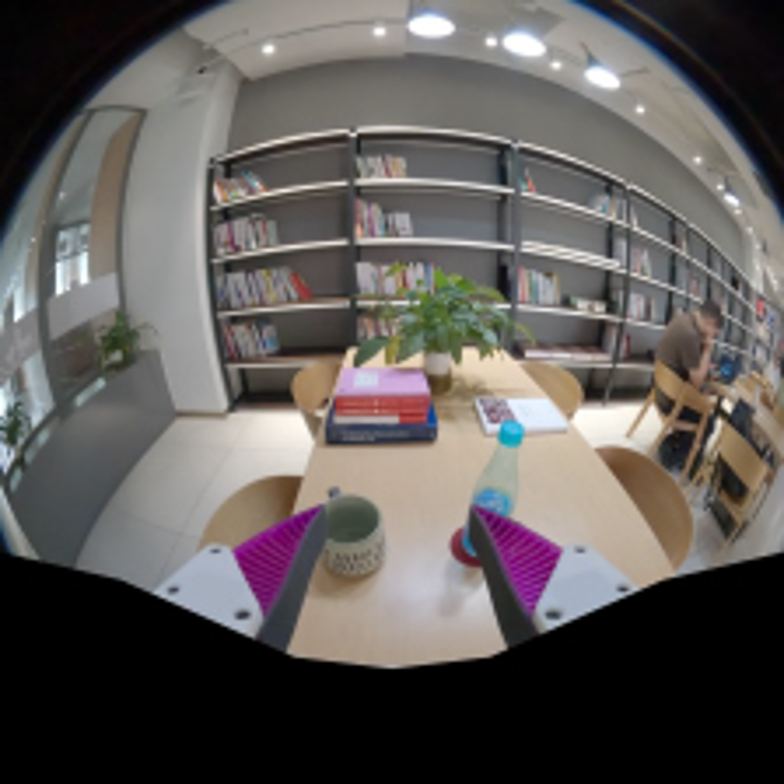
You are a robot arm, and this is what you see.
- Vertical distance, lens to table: 42cm
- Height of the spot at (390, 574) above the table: 0cm
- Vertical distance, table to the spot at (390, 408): 8cm
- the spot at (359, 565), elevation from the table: 4cm
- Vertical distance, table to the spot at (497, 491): 15cm
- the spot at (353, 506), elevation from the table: 7cm
